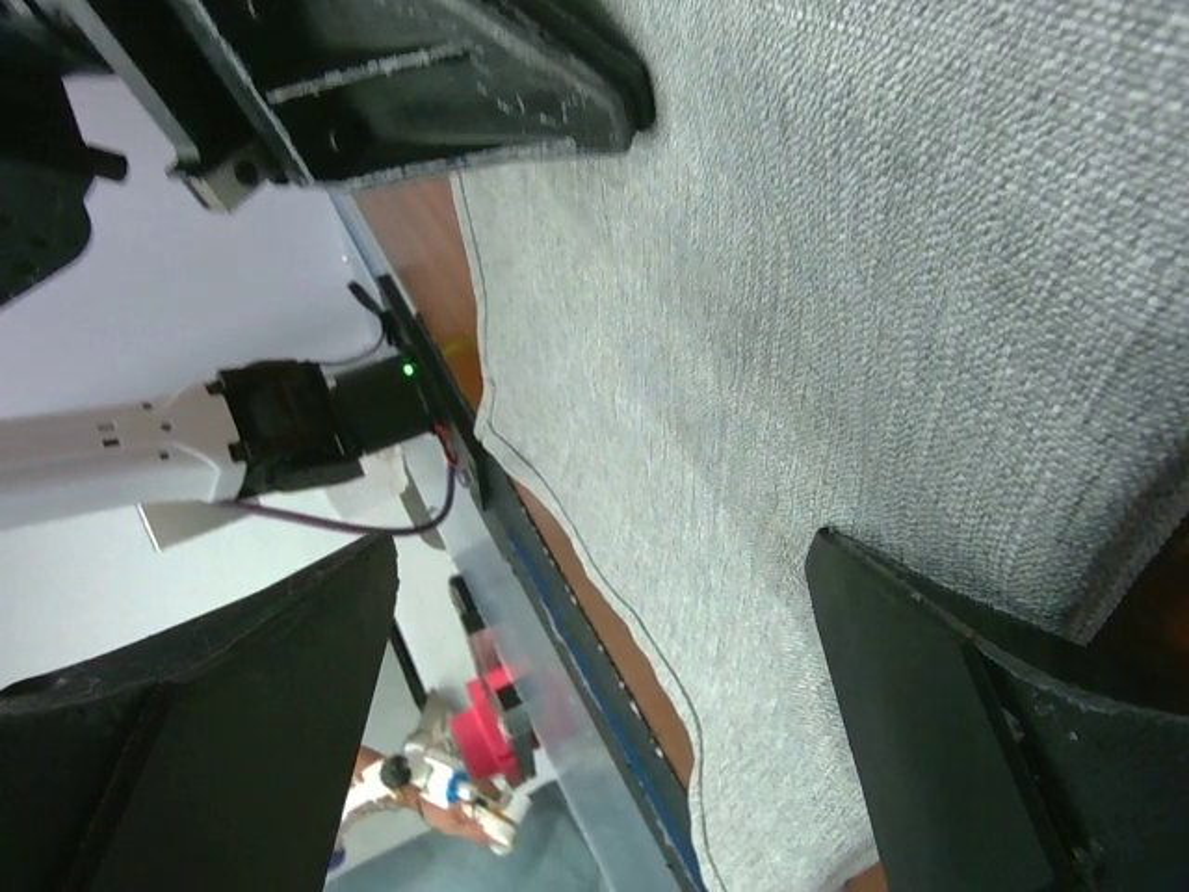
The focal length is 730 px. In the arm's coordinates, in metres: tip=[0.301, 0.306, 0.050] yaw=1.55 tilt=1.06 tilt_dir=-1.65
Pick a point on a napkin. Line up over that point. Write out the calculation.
Napkin: pixel (836, 279)
Where the gripper would land: (764, 471)
Gap right in the picture ≈ 0.007 m
Gap up in the picture ≈ 0.054 m
Picture right, in the arm's axes = (cos(yaw), sin(yaw)) = (cos(1.55), sin(1.55)) = (0.021, 1.000)
Picture up, in the arm's axes = (-sin(yaw), cos(yaw)) = (-1.000, 0.021)
Move = gap right × picture right + gap up × picture up = 0.007 × (0.021, 1.000) + 0.054 × (-1.000, 0.021) = (-0.054, 0.008) m
New position = tip + move = (0.301, 0.306) + (-0.054, 0.008) = (0.247, 0.314) m
Length of the move = √((-0.054)² + 0.008²) = 0.055 m
Already lined up (within 0.02 m)? 0.055 ≥ 0.02, so no
